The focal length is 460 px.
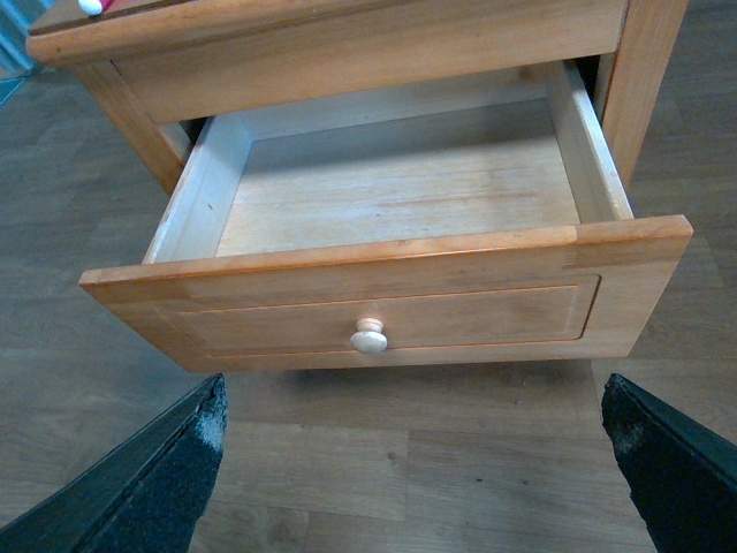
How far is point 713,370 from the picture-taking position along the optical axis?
0.572 m

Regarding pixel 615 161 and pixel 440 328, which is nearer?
pixel 440 328

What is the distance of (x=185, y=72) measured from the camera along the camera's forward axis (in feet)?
1.159

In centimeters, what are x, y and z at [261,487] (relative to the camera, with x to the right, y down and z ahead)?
(-14.3, 27.3, 60.6)

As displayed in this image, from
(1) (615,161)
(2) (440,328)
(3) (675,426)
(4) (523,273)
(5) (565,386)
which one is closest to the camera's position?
(3) (675,426)

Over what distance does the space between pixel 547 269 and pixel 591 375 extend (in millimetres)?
421

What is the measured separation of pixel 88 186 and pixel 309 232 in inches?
37.82

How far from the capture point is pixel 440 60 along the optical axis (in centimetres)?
33.2

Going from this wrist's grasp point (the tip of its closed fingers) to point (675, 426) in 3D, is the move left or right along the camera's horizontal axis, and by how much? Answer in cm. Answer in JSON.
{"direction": "right", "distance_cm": 4.6}

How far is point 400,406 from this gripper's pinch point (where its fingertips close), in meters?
0.550

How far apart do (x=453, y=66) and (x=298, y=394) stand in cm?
49.5

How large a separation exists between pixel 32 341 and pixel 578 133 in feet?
3.192

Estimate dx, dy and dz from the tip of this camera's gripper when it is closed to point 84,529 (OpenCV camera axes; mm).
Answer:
(-45, 9, -42)

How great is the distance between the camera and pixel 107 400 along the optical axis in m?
0.747

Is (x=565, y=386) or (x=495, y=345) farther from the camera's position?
(x=565, y=386)

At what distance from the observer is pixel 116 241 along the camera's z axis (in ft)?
3.214

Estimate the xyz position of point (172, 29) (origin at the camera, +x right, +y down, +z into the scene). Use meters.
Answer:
(-0.137, -0.175, 0.315)

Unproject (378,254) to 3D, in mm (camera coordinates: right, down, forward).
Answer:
(5, -15, 252)

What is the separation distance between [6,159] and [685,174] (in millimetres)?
1663

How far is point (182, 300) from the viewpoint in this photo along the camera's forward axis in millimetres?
301

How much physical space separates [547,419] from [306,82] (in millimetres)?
484

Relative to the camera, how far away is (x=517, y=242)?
23.6 centimetres

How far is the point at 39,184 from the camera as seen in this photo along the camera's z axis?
118.1 centimetres

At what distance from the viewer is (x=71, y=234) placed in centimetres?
102.9

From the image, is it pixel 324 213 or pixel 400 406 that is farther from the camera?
pixel 400 406

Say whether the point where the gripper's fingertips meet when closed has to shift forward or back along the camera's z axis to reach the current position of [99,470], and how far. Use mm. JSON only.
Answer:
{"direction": "back", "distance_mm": 31}

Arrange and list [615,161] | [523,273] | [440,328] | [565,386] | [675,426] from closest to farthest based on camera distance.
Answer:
[675,426], [523,273], [440,328], [615,161], [565,386]
